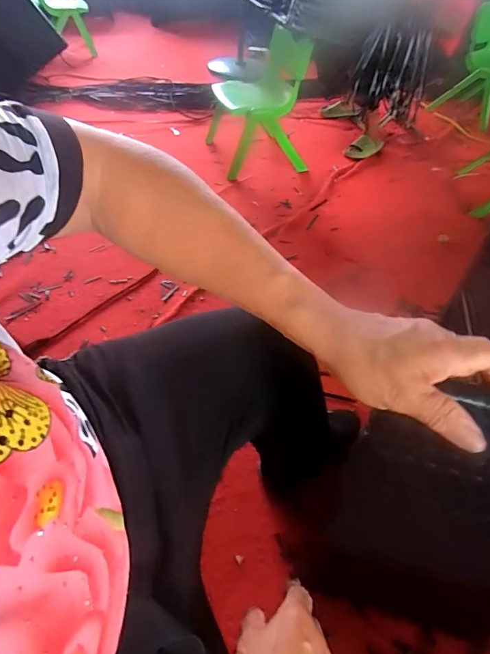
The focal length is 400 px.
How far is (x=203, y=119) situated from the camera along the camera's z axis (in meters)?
1.969

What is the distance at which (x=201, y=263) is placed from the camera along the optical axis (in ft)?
0.885

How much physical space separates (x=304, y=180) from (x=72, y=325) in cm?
109.0

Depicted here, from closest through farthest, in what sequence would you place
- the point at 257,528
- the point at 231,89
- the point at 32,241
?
the point at 32,241, the point at 257,528, the point at 231,89

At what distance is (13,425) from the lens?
0.221 m

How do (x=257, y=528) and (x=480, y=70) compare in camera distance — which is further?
(x=480, y=70)

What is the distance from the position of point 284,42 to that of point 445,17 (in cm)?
59.4

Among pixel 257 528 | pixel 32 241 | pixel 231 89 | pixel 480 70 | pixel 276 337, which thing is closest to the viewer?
pixel 32 241

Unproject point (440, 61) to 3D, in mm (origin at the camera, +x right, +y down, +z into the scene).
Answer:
(883, -1206, 1644)

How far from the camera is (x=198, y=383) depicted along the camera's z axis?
18.59 inches

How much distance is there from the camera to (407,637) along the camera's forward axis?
0.723 metres

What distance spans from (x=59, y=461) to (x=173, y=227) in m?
0.151

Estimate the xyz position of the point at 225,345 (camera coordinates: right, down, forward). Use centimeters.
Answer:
(-2.3, 1.6, 49.8)

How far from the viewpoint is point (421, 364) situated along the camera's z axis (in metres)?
0.244

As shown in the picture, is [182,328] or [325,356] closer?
[325,356]

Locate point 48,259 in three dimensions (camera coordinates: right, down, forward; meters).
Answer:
(-0.609, -0.220, 1.238)

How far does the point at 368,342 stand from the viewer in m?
0.246

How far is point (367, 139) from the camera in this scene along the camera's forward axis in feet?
5.854

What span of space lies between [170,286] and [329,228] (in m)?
0.636

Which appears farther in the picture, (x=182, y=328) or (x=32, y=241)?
(x=182, y=328)

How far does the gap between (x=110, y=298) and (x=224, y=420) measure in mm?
803

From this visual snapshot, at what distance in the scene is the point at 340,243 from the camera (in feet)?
4.656

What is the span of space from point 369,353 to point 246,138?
1.468 metres
